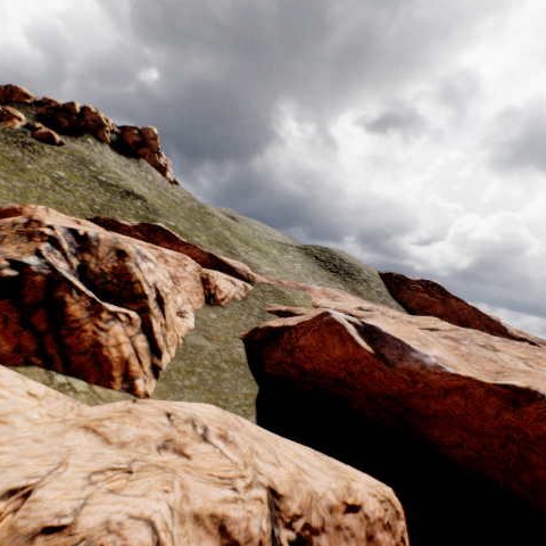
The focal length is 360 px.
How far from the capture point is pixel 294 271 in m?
54.2

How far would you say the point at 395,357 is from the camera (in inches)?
823

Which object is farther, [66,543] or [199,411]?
[199,411]

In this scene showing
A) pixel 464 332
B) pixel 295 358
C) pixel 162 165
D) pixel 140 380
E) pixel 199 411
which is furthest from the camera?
pixel 162 165

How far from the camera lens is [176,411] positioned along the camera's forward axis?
1295cm

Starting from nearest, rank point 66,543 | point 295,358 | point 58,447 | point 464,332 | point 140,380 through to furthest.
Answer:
1. point 66,543
2. point 58,447
3. point 140,380
4. point 295,358
5. point 464,332

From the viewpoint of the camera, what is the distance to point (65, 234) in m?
17.9

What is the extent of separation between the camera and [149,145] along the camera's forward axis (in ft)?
232

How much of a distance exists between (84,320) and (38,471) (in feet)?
26.5

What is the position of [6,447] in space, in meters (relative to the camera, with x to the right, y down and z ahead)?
(-6.87, 4.51, 9.32)

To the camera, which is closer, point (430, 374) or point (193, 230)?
point (430, 374)

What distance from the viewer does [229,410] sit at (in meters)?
18.8

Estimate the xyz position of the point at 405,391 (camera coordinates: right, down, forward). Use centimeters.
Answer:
(748, 674, 2035)

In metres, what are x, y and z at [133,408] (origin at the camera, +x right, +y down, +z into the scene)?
(-4.80, 4.70, 12.46)

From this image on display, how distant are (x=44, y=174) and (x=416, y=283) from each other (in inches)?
2339

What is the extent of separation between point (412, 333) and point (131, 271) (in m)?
17.3

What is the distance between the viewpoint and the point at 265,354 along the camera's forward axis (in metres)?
25.4

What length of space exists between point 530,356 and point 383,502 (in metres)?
37.0

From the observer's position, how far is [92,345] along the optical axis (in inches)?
621

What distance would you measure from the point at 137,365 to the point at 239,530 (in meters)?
10.2

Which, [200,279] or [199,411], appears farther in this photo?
[200,279]

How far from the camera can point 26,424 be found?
10.7 metres

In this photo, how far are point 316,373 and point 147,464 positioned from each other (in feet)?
47.1
